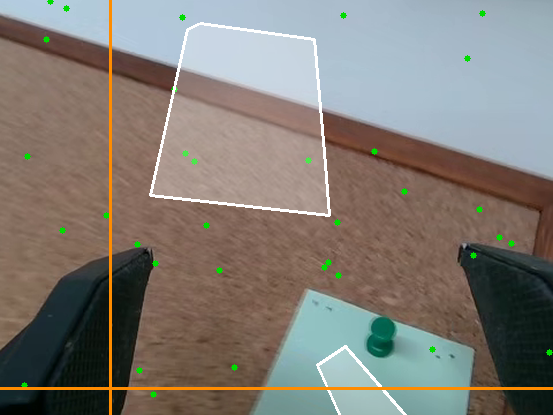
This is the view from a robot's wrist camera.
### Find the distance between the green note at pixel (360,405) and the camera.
Around 0.115 m

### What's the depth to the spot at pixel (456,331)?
Around 0.131 m

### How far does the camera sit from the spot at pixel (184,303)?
Around 0.135 m

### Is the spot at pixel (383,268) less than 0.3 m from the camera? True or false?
True

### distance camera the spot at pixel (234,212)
Around 0.161 m

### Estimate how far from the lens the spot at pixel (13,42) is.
Around 0.248 m

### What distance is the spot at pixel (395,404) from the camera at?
Around 0.116 m

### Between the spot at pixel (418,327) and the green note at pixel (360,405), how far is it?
Around 0.030 m

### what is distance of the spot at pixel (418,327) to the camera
Around 0.132 m

